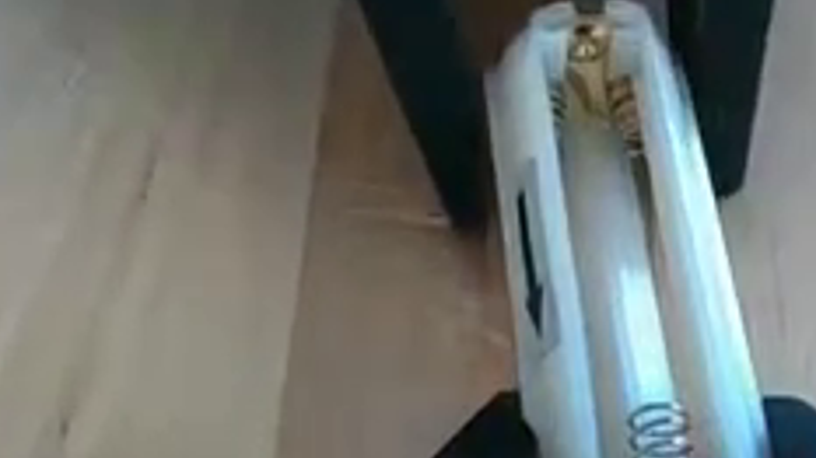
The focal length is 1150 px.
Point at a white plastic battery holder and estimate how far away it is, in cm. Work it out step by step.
Location: (621, 291)
Edges: (511, 305), (730, 274)
Size in pixels = sqrt((730 - 511)^2 + (305 - 274)^2) = 221 px
Real size ≈ 1.9 cm
Distance from the camera = focal length * real size / size in pixels = 1150 * 1.9 / 221 = 9.9 cm
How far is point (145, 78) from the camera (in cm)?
13.6
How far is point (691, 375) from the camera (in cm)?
9.6
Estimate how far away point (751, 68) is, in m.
0.114
